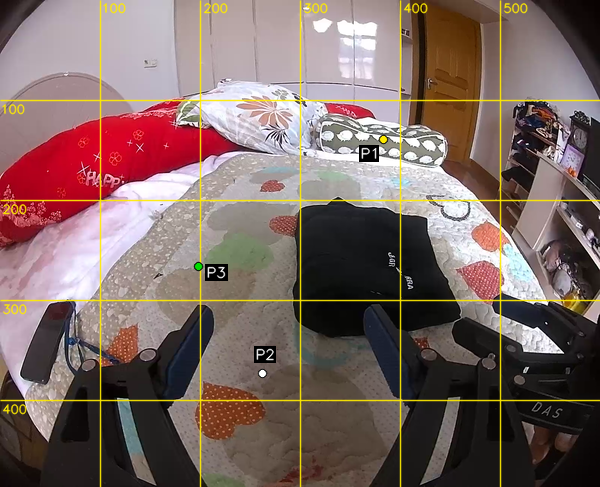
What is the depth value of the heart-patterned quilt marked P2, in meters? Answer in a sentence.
From the viewpoint of this photo, the heart-patterned quilt marked P2 is 0.19 m away.
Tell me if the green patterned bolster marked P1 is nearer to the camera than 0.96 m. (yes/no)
yes
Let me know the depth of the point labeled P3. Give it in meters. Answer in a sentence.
Relative to the camera, the point labeled P3 sits at a depth of 0.30 m.
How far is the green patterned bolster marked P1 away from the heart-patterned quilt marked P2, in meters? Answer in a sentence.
Taking depth into account, the green patterned bolster marked P1 and the heart-patterned quilt marked P2 are 0.65 m apart.
